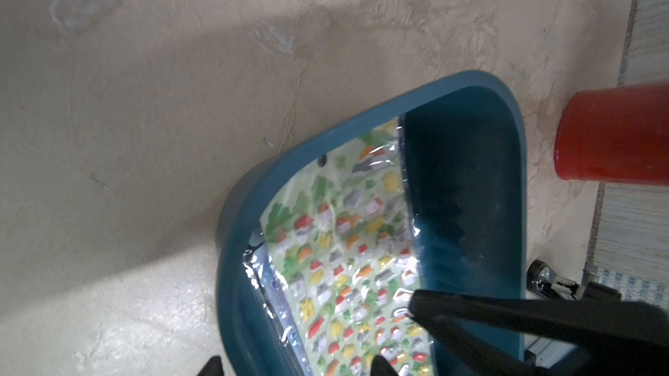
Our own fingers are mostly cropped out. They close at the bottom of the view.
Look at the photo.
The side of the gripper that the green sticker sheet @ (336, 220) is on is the right.
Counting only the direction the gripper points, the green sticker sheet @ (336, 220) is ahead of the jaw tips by 7.9 cm.
